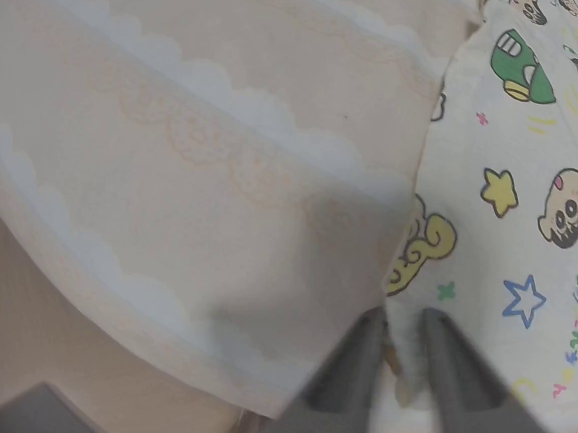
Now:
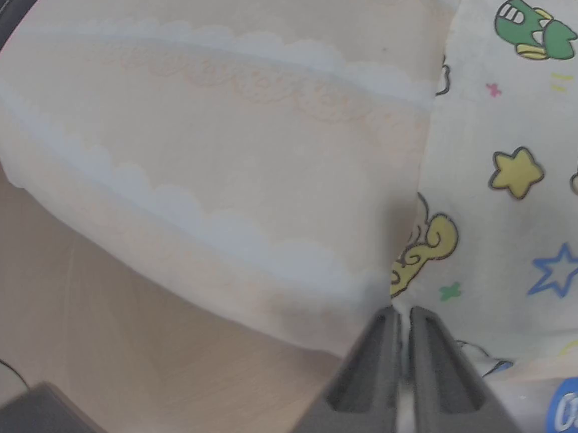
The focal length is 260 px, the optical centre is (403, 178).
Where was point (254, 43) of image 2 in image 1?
[200, 76]
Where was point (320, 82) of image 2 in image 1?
[262, 151]
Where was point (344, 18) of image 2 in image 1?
[309, 66]
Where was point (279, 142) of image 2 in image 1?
[205, 219]
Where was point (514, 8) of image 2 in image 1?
moved
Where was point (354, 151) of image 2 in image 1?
[286, 246]
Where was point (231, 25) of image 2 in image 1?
[181, 42]
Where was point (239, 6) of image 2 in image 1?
[197, 17]
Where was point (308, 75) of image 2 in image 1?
[250, 138]
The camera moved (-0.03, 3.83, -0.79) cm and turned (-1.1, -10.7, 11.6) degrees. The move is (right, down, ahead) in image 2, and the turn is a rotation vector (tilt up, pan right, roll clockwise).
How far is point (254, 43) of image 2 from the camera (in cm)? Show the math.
Same point in image 1: (200, 76)
Lens distortion: too large to triangulate
Depth ≈ 10.8 cm
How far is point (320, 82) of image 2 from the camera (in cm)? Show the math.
Same point in image 1: (262, 151)
Lens distortion: too large to triangulate
Depth ≈ 10.5 cm
